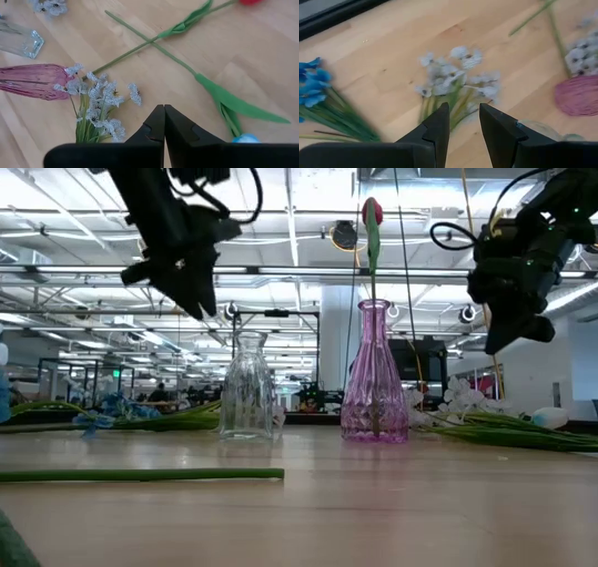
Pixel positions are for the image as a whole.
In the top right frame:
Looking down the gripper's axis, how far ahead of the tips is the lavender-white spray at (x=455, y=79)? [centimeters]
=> 16.9 centimeters forward.
